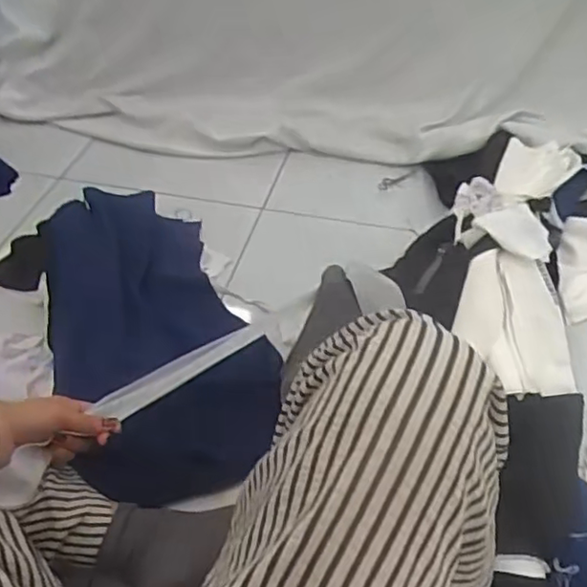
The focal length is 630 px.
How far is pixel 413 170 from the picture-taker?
3.792 ft

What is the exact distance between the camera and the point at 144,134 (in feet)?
3.919

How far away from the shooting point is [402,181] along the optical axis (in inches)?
45.08

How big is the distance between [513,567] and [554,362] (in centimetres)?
30.2

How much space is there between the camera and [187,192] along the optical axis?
112.7 cm

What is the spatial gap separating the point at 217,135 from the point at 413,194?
0.390m

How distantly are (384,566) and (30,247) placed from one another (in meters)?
0.828

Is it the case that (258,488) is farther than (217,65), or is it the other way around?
(217,65)

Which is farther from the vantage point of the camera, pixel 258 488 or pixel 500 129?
pixel 500 129

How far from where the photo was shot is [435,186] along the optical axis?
3.605 ft

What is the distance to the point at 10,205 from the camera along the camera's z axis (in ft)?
3.569

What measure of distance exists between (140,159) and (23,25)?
38.5 centimetres

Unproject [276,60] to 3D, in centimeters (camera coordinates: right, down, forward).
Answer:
(-3.3, -46.0, 124.1)

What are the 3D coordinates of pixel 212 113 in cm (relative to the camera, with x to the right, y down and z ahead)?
(-16.6, -37.0, 128.9)

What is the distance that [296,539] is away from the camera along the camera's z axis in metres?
0.335

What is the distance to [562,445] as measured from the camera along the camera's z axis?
75.7 cm

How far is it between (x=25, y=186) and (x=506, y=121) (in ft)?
2.890

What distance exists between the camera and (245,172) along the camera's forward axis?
1150mm

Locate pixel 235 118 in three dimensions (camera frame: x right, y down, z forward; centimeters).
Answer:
(-11.2, -34.1, 121.8)

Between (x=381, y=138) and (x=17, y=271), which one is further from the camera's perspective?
(x=381, y=138)

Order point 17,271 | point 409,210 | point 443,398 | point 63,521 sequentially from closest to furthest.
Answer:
point 443,398, point 63,521, point 17,271, point 409,210

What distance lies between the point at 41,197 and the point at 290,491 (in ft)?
2.981

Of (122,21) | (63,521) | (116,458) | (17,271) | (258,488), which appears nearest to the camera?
(258,488)
